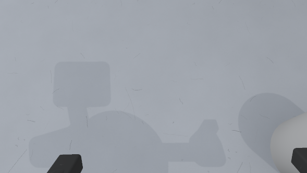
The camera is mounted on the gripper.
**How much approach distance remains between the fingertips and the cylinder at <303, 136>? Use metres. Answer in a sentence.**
Along where the gripper points, the separation between its tips and the cylinder at <303, 136> is 0.026m.

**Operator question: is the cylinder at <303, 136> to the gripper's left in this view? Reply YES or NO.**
NO

